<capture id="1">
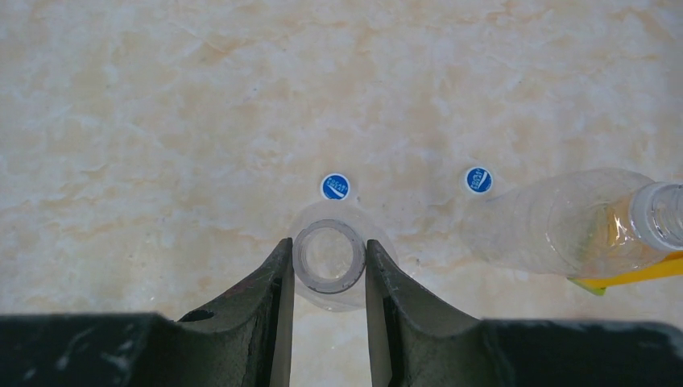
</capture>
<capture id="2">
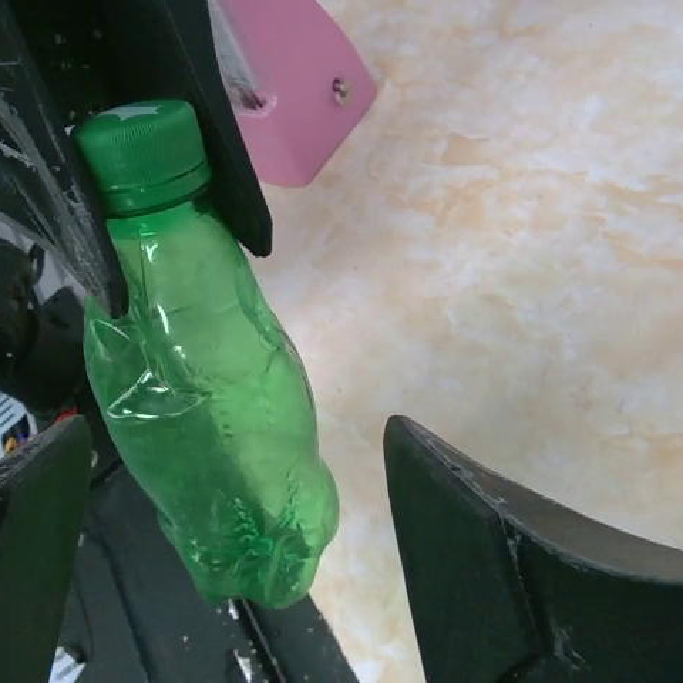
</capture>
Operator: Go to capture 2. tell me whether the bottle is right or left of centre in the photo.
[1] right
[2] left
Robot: 2
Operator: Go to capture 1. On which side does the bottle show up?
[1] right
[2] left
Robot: 1
